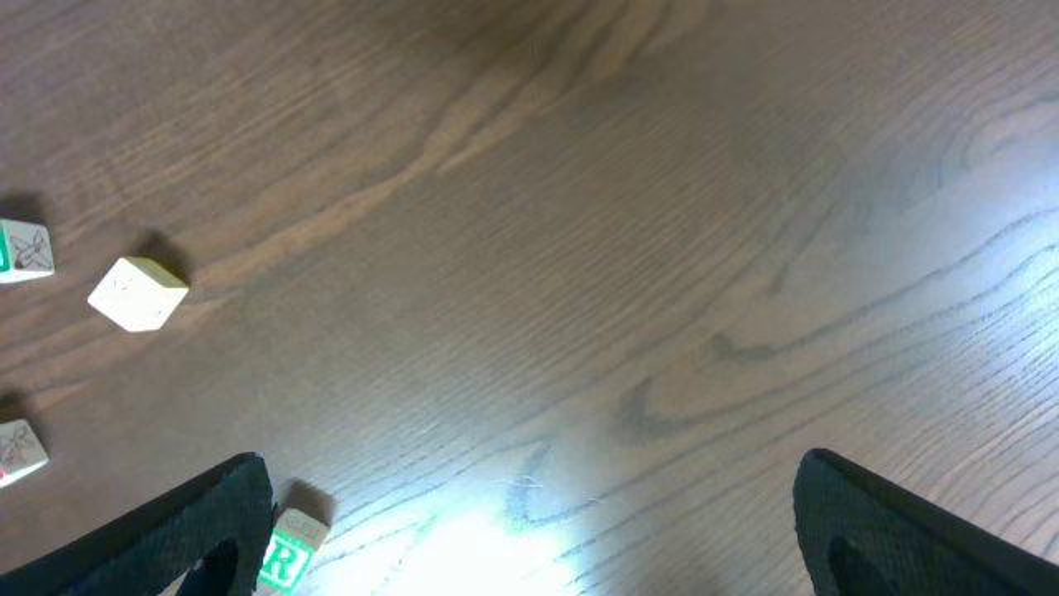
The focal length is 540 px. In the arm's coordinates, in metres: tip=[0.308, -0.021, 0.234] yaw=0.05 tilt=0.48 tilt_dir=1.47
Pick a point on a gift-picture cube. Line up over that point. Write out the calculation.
Gift-picture cube: at (300, 535)
Where the gripper would land: (495, 367)
Gap right in the image ≈ -0.112 m
Gap up in the image ≈ -0.096 m
Image right, in the arm's axes = (cos(yaw), sin(yaw)) = (cos(0.05), sin(0.05)) = (0.999, 0.050)
Image up, in the arm's axes = (-sin(yaw), cos(yaw)) = (-0.050, 0.999)
Move = gap right × image right + gap up × image up = -0.112 × (0.999, 0.050) + (-0.096) × (-0.050, 0.999) = (-0.107, -0.102) m
New position = tip + move = (0.308, -0.021) + (-0.107, -0.102) = (0.201, -0.123) m
Distance to move = √((-0.107)² + (-0.102)²) = 0.148 m
Lined up already (within 0.02 m)? 0.148 ≥ 0.02, so no
